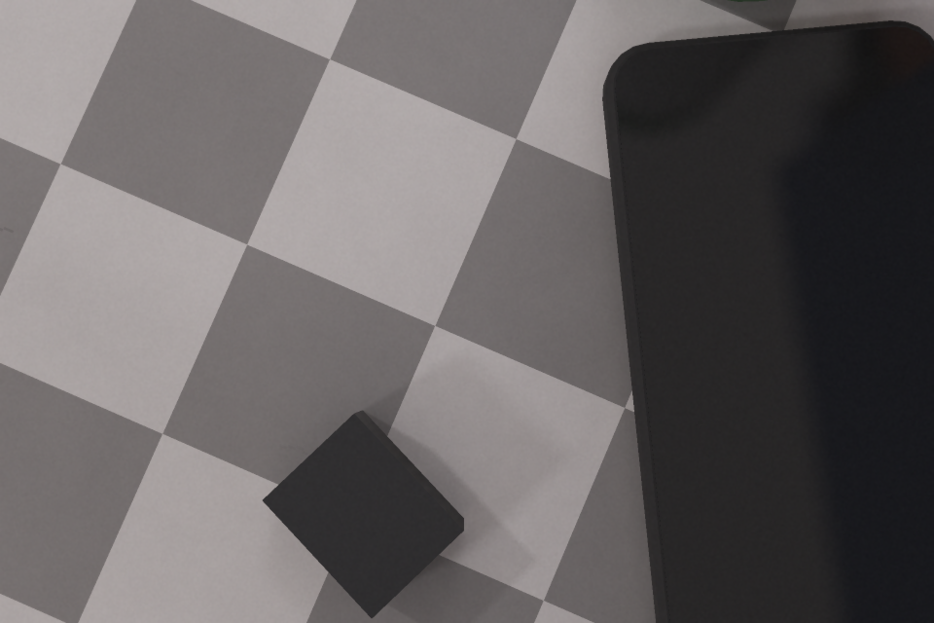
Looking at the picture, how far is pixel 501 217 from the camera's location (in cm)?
23.1

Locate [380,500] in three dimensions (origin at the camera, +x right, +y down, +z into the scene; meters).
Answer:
(-0.018, 0.038, 0.210)

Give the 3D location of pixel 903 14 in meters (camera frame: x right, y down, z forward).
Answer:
(0.099, -0.067, 0.234)

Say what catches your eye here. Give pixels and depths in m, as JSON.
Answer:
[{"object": "block", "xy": [366, 513], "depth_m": 0.209}]

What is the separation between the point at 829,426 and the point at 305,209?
0.405 ft

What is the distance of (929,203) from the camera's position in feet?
0.732

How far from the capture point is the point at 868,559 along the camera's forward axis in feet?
0.717

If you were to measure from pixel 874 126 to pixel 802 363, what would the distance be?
5.4 centimetres

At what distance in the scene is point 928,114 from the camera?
22.4 centimetres

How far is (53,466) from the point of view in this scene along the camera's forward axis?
228 mm

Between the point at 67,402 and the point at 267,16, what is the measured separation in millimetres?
97

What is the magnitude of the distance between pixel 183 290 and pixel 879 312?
152 millimetres

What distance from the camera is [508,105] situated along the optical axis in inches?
9.16

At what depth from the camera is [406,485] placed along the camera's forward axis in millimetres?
210

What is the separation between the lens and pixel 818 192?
223 mm
